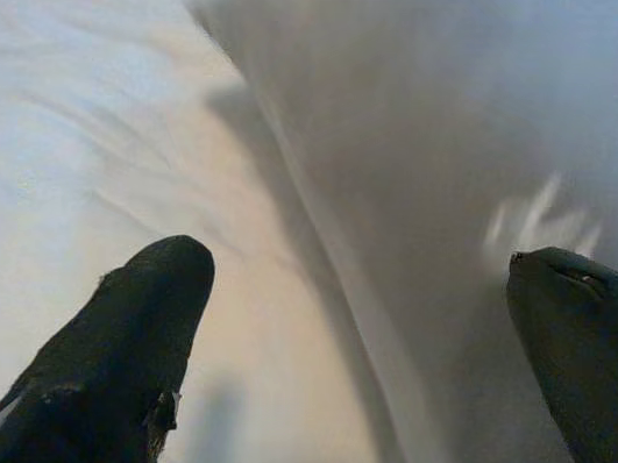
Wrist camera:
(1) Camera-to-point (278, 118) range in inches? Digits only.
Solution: 9.0
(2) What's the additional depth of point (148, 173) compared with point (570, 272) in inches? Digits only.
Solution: 8.5
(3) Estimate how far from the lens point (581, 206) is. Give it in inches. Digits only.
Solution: 4.2
